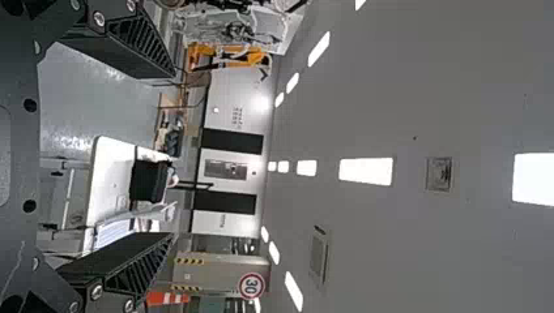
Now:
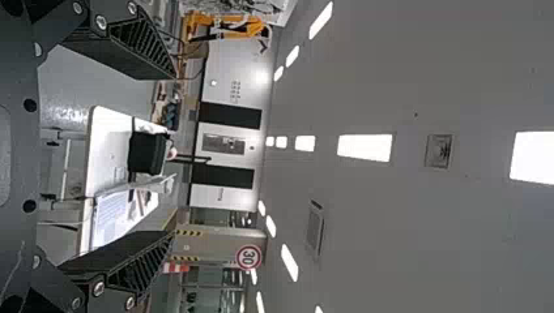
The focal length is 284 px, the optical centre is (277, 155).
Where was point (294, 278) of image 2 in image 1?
[299, 308]
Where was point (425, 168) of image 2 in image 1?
[426, 192]
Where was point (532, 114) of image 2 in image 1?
[528, 136]
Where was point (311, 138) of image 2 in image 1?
[313, 163]
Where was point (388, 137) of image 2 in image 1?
[389, 161]
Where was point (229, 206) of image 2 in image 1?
[231, 233]
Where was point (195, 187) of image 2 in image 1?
[197, 213]
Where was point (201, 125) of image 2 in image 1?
[203, 152]
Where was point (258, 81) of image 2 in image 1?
[259, 107]
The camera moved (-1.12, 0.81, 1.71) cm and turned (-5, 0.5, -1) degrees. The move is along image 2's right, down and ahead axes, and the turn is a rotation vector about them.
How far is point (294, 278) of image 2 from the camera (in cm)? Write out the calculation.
Same point in image 1: (299, 308)
Lens distortion: small
Without the rotation = (299, 308) rotated by (5, -0.5, 1) degrees = (293, 278)
Disparity in x = 293 - 294 = -1 px, too small to triangulate
Estimated depth ≈ 501.4 cm
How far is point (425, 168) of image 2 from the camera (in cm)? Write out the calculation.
Same point in image 1: (426, 192)
Lens distortion: small
Without the rotation = (426, 192) rotated by (5, -0.5, 1) degrees = (421, 169)
Disparity in x = 421 - 425 = -4 px, too small to triangulate
Estimated depth ≈ 221.4 cm
